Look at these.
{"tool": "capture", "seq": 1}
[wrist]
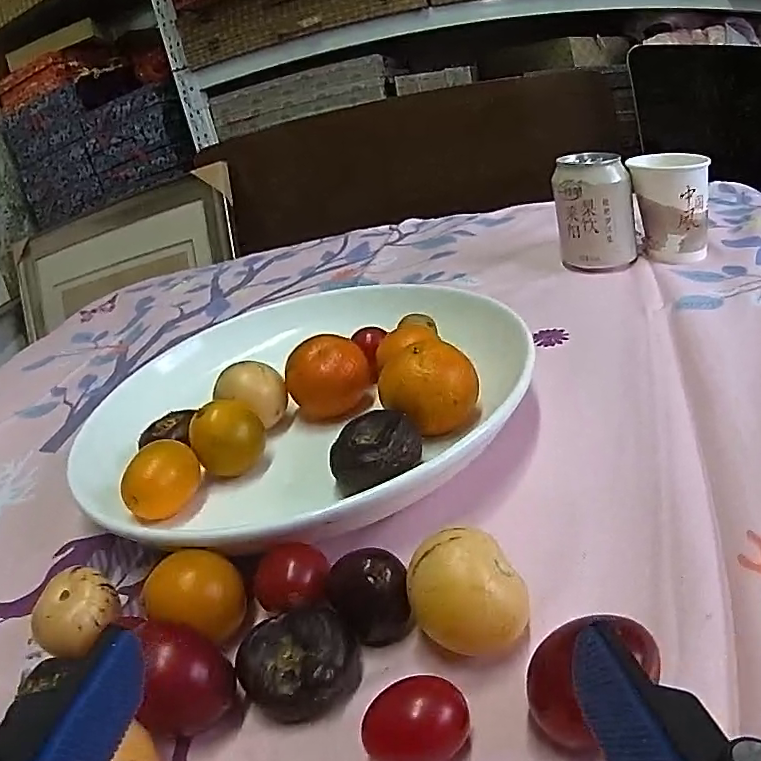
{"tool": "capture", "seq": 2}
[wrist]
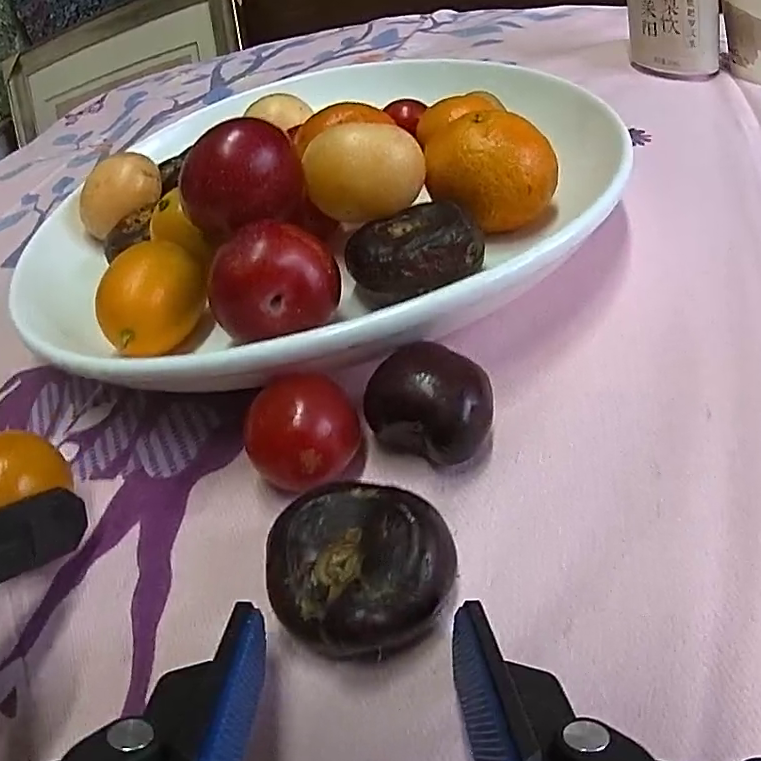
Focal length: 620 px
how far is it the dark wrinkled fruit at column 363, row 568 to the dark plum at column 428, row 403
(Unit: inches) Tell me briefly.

roughly 1.8 inches

